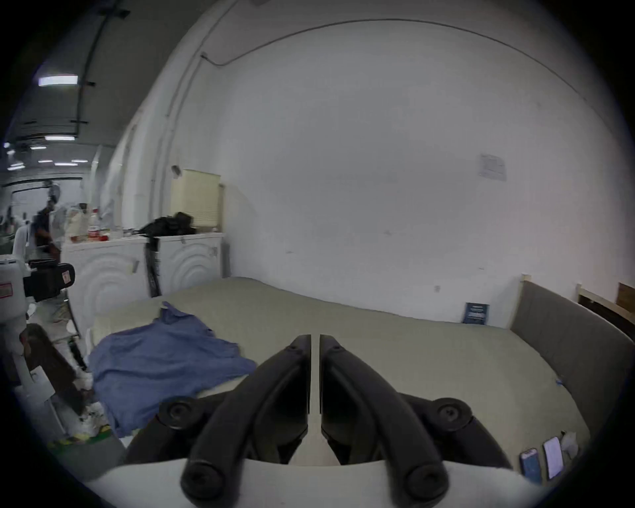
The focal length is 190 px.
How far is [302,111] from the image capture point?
3.737ft

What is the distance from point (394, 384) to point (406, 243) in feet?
2.528

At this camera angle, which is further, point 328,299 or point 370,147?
point 328,299

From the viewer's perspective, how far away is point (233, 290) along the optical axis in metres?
1.128

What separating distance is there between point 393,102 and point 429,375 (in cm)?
148.0

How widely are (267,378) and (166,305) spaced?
38.91 inches

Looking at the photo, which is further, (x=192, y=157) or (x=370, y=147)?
(x=192, y=157)

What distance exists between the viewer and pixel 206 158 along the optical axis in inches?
61.24

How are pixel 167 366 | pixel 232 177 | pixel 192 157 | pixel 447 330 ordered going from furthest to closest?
pixel 192 157 → pixel 232 177 → pixel 447 330 → pixel 167 366

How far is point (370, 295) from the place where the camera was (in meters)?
1.114

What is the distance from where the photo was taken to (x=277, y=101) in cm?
120.3

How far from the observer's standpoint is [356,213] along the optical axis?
3.609 ft

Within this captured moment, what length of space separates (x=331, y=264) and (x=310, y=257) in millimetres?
153

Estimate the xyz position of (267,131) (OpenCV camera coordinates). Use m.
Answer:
(-0.403, -0.984, 1.269)

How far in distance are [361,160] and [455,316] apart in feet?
3.703

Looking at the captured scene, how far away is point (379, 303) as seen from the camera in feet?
3.594

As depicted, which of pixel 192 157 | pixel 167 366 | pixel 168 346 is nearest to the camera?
pixel 167 366

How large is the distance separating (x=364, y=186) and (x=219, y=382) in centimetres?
115.7

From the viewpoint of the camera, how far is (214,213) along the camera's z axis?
1.427 m

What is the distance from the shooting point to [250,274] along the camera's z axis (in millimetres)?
1473

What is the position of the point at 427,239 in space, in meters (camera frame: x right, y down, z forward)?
(0.631, -0.083, 0.962)

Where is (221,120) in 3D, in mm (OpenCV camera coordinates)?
(-1003, -1394, 1458)

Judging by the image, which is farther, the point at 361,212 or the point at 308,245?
the point at 308,245
